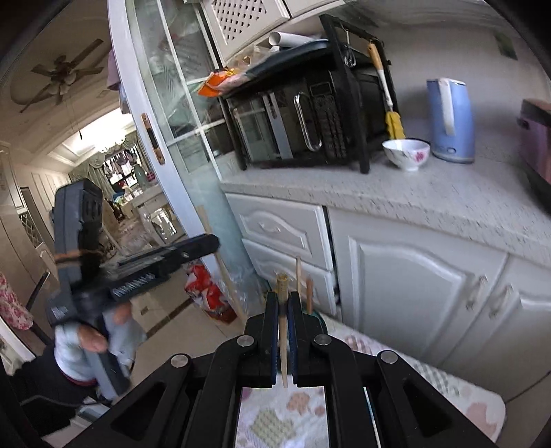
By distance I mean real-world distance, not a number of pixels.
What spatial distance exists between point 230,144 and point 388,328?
93.6cm

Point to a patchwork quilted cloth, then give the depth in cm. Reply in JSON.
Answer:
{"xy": [282, 420], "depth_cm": 30.3}

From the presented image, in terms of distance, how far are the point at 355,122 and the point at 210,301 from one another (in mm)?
1063

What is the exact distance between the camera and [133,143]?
365.9 cm

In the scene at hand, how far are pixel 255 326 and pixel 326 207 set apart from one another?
454mm

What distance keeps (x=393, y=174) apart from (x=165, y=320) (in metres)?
1.625

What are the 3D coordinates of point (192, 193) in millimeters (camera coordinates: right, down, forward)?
(-338, -204, 776)

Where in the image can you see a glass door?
[179, 138]

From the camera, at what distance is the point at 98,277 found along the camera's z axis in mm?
113

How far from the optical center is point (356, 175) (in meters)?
0.474

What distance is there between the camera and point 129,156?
12.307 feet

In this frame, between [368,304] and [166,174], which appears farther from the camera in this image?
[166,174]

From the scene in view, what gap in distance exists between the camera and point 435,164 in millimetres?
430

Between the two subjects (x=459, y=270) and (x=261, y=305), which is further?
(x=261, y=305)

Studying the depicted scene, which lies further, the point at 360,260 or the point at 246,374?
the point at 360,260

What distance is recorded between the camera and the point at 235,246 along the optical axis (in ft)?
3.204

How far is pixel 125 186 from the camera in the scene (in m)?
3.927

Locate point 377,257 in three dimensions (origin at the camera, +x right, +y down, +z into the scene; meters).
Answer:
(0.242, 0.032, 0.477)

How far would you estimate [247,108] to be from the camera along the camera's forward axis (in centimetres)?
60.6
